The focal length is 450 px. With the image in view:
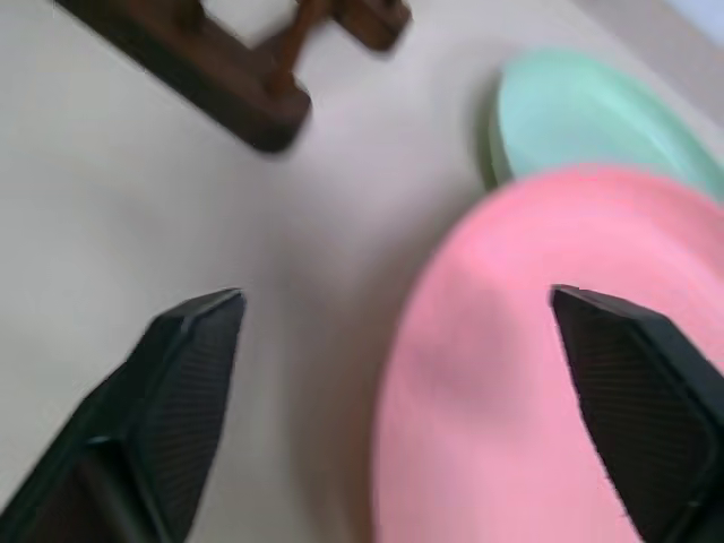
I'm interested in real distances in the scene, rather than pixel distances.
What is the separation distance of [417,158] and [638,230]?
0.338ft

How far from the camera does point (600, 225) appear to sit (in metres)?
0.19

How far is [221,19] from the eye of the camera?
0.20 meters

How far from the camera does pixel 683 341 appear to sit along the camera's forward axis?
0.224 feet

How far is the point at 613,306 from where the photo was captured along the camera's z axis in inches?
3.20

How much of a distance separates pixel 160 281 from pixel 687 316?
22.3cm

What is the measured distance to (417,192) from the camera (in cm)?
19.3

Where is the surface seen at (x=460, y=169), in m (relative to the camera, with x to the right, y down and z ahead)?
(0.050, -0.048, 0.211)

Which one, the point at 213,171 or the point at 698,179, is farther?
the point at 698,179

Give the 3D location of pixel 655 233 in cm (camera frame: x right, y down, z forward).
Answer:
(13.5, -1.7, 19.9)

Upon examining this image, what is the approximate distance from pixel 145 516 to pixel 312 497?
71 mm

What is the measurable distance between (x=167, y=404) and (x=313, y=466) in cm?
7.5

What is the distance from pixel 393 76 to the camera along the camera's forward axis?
0.723 ft

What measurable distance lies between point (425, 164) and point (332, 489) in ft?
0.46

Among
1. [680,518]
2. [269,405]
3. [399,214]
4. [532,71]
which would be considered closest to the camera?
[680,518]

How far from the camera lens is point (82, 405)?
0.198ft

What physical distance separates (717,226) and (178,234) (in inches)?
8.76

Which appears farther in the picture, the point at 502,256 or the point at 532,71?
the point at 532,71

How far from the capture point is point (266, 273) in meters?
0.15

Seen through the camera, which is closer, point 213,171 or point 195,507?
point 195,507

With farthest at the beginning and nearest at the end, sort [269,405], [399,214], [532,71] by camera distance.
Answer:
[532,71], [399,214], [269,405]

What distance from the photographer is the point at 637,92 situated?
293 mm

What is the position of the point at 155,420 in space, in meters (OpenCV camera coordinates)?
(-0.027, 0.020, 0.060)
